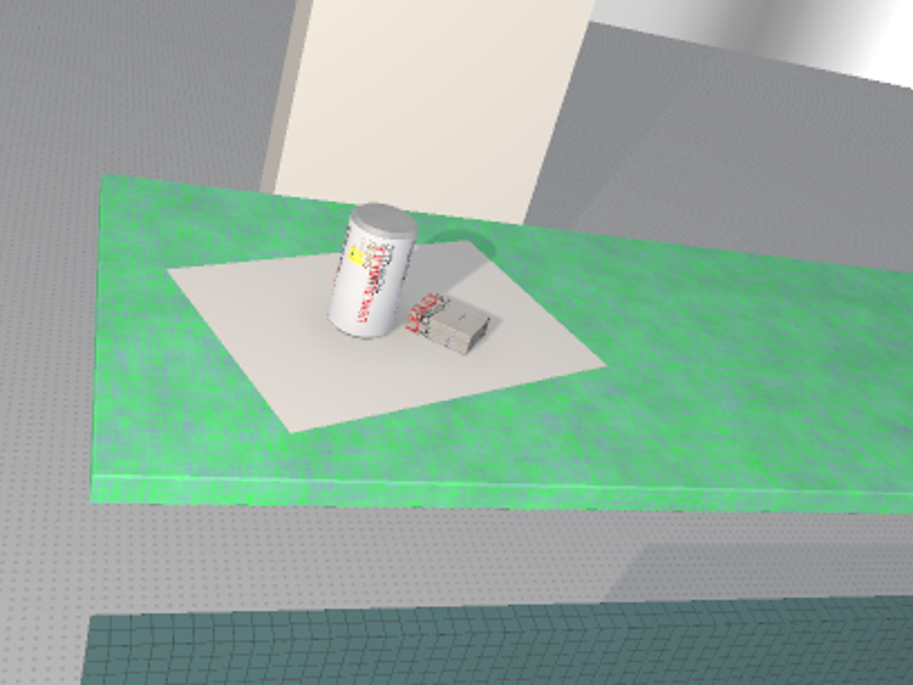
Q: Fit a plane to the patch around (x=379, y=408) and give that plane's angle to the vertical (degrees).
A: 89 degrees.
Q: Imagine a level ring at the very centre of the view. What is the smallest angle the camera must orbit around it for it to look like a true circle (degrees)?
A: 59 degrees.
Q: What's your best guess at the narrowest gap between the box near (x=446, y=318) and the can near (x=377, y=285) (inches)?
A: 0.6 inches.
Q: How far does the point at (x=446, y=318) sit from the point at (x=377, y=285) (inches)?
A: 3.8 inches.
